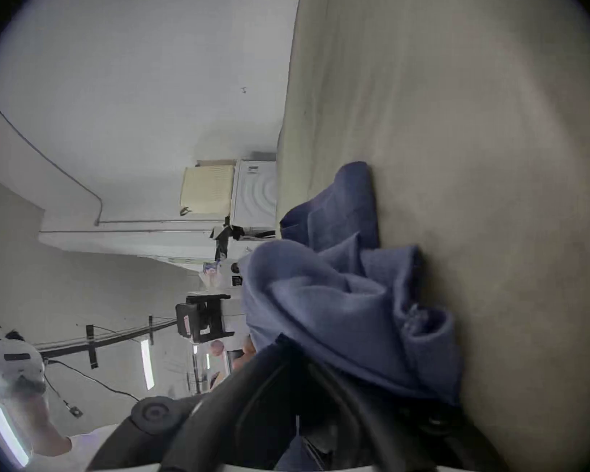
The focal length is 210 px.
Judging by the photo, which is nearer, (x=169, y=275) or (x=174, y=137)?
(x=174, y=137)

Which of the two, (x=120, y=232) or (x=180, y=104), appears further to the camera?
(x=120, y=232)

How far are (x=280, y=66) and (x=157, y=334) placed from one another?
5868 millimetres

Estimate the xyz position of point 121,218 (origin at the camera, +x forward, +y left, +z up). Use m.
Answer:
(2.120, 2.324, 0.248)

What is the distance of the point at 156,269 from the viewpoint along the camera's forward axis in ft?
15.320

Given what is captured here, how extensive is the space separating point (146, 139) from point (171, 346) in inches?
200.73

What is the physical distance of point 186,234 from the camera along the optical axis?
2168 millimetres

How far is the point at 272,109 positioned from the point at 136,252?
2629mm

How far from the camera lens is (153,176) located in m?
1.800

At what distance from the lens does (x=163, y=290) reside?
4.760 metres

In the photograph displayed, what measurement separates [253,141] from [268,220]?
25.66 inches

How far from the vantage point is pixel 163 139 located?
1.320 metres

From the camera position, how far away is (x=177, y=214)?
2.211m

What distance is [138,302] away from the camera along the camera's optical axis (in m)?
3.914

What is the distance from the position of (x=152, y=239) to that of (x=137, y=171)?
84.5 cm

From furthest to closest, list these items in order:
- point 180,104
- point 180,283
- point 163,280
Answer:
point 180,283 → point 163,280 → point 180,104

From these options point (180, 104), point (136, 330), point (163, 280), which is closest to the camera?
point (180, 104)

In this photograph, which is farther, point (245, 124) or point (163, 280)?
point (163, 280)

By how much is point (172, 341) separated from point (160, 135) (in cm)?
511.0

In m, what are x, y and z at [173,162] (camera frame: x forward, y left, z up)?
(1.632, 1.135, 0.691)

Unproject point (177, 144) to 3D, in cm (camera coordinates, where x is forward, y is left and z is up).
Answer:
(141.8, 96.8, 75.3)

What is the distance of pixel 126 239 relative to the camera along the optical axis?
207.7 centimetres

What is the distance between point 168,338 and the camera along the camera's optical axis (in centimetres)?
427.5
